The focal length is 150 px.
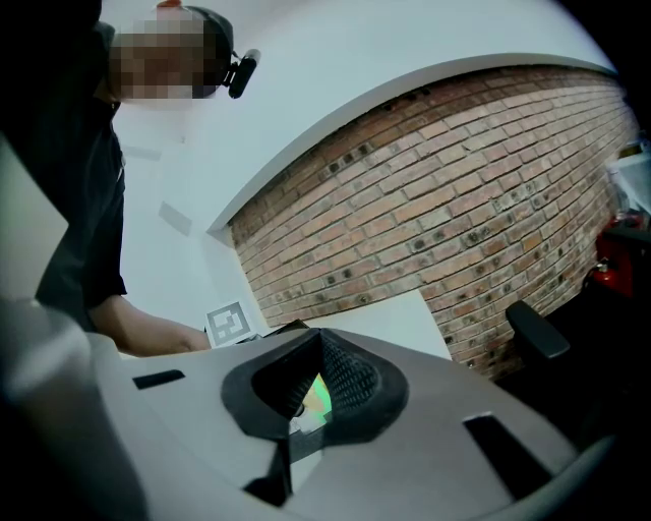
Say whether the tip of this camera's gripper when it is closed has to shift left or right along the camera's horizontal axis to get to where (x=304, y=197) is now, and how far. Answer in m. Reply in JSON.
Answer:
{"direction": "left", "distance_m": 0.078}

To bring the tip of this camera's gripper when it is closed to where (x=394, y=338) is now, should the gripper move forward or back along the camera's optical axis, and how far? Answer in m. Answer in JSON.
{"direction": "forward", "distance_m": 0.217}

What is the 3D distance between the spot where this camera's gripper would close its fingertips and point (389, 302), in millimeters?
496

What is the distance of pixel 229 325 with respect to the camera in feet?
0.590

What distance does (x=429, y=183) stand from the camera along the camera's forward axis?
0.448 metres

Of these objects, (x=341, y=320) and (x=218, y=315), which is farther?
(x=341, y=320)

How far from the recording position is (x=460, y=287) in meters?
0.441

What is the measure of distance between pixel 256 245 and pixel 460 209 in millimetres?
932

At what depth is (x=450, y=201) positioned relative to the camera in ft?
1.412

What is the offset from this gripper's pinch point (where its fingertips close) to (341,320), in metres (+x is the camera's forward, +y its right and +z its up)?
(0.467, 0.075, -0.197)

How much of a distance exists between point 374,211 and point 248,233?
0.679 m

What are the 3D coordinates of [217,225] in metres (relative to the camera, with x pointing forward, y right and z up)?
(0.762, -0.607, 0.177)

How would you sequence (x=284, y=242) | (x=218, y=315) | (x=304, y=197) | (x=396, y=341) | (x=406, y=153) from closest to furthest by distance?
1. (x=218, y=315)
2. (x=396, y=341)
3. (x=406, y=153)
4. (x=304, y=197)
5. (x=284, y=242)

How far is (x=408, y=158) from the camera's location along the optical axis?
46.2cm

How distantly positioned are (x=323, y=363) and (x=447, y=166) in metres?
0.670

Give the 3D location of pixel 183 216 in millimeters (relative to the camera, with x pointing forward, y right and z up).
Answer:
(695, -819, 235)

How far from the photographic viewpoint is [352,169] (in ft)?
1.805

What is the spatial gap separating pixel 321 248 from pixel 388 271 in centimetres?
28.1

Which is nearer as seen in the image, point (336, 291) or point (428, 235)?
point (428, 235)

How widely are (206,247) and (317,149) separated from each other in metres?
0.777

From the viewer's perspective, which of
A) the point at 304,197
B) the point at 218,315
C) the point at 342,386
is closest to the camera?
the point at 342,386

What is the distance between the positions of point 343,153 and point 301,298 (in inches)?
26.51

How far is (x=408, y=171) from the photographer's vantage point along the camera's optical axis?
0.472 metres

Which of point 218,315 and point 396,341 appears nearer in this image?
point 218,315

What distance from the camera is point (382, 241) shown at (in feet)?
1.778

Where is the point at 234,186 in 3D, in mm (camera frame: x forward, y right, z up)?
(611, -411, 320)

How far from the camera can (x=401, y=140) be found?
18.10 inches
